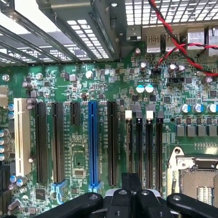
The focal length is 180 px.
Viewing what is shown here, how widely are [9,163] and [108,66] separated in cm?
16.3

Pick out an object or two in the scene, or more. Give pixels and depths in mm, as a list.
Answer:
- CPU socket [206, 182]: 179 mm

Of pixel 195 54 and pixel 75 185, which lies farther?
pixel 75 185

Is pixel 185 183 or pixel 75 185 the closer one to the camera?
pixel 185 183

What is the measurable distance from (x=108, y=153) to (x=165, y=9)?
14.2 centimetres

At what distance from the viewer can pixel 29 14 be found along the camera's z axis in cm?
9.9

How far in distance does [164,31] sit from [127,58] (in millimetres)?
45

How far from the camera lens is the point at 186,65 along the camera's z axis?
18.2 centimetres

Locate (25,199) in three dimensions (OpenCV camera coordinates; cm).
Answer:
(-9.9, 10.8, 21.4)

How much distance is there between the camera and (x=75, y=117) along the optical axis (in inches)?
7.58

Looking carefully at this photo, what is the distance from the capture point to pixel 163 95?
187 mm

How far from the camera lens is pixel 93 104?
0.19 meters

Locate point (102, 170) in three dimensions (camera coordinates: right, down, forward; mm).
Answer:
(-8, 69, 199)

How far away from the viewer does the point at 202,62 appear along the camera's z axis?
180 millimetres

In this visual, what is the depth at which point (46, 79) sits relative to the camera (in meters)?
0.21

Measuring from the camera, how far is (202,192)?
18.1 centimetres

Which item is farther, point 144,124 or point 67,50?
point 144,124

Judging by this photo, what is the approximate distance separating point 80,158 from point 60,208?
0.12 metres
